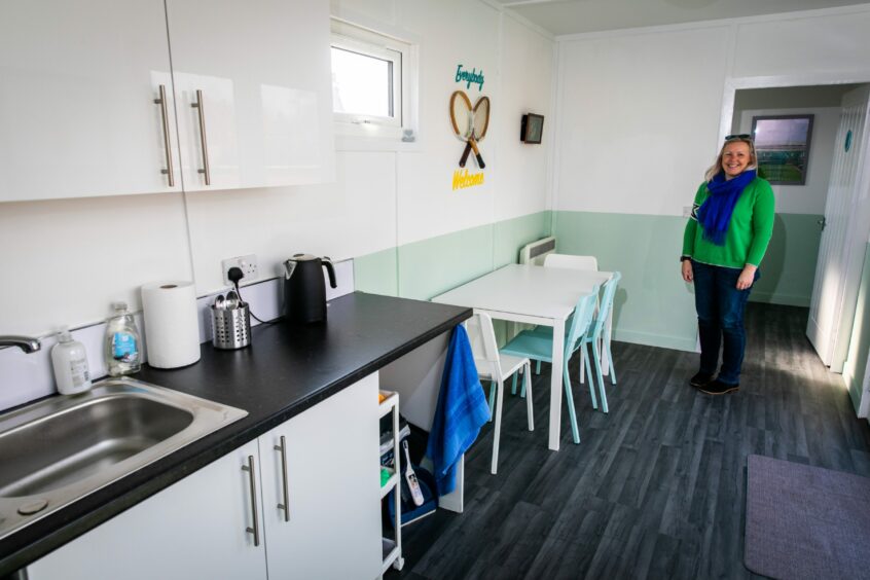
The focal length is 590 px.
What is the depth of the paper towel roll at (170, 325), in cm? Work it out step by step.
Opposite edges: (166, 282), (176, 368)
Real size: about 23.8 cm
Size in pixels = sqrt((176 - 166)^2 + (368 - 282)^2) = 87 px
Distance from the camera = focal length * real size / size in pixels = 590 * 23.8 / 87 = 161.4 cm
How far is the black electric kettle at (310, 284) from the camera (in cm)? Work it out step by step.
Opposite edges: (310, 254), (310, 324)
Real size: about 24.2 cm
Size in pixels = 324 - 254 = 70 px
Distance from the camera = focal length * real size / size in pixels = 590 * 24.2 / 70 = 204.0 cm
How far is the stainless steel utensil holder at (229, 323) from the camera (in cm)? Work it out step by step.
Opposite edges: (226, 301), (226, 350)
Real size: about 15.0 cm
Size in pixels = 350 - 301 = 49 px
Distance from the camera = focal length * real size / size in pixels = 590 * 15.0 / 49 = 180.6 cm
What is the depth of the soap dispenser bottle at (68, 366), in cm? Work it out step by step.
Opposite edges: (64, 329), (75, 394)
Real size: about 16.3 cm
Size in pixels = sqrt((75 - 64)^2 + (394 - 329)^2) = 66 px
Distance from the camera = focal length * real size / size in pixels = 590 * 16.3 / 66 = 145.7 cm
